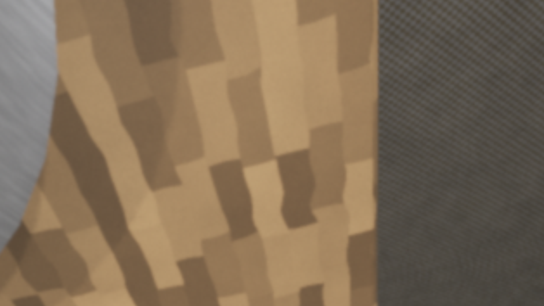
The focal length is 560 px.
Need to know how much deeper the spot at [388, 73] is than the spot at [172, 89].
Answer: 833 millimeters.
Given 200 millimeters, is the spot at [191, 104] nearer the camera than that?
Answer: Yes.
Now find how far the spot at [21, 130] is from the spot at [388, 73].
Answer: 892 millimeters.
What's the distance to the spot at [446, 149] from the camera position?
Answer: 1091 millimeters.
How much distance separates the camera from the spot at [491, 70]?
Answer: 1000 millimeters.
What distance is the spot at [21, 130] from the camera at?
Answer: 101 millimeters.
The spot at [446, 149] to the spot at [172, 89], how far?
Answer: 1029 millimeters.
If you stretched a string from the spot at [191, 104] straight to the spot at [491, 70], how long would it be?
Answer: 963 millimeters.
